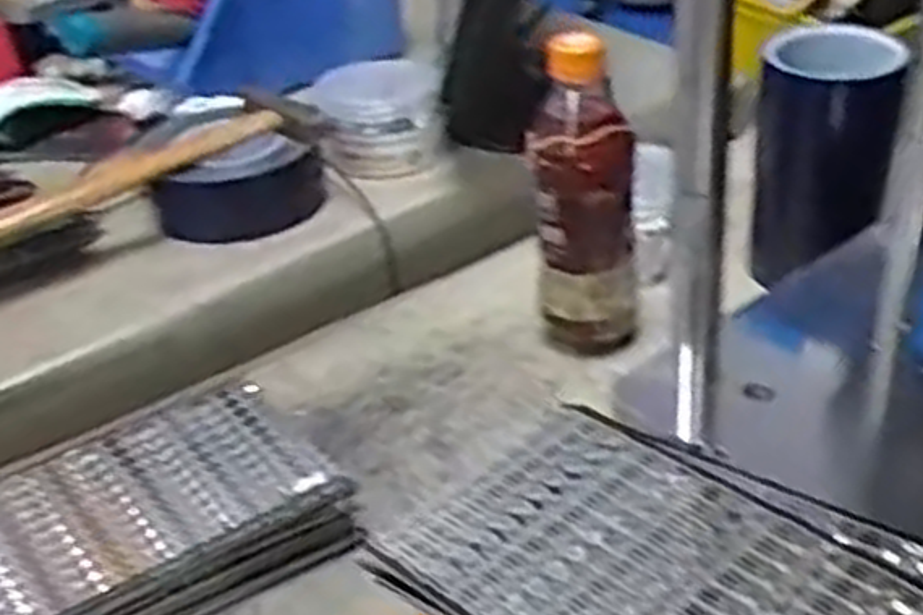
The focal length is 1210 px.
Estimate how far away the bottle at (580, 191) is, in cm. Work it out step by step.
Edges: (578, 30), (584, 354)
Actual size ≈ 18.7 cm
Size in the image = √((584 − 578)² + (354 − 30)²) = 324 px
Distance = focal length × actual size / size in the image = 1210 × 18.7 / 324 = 69.8 cm
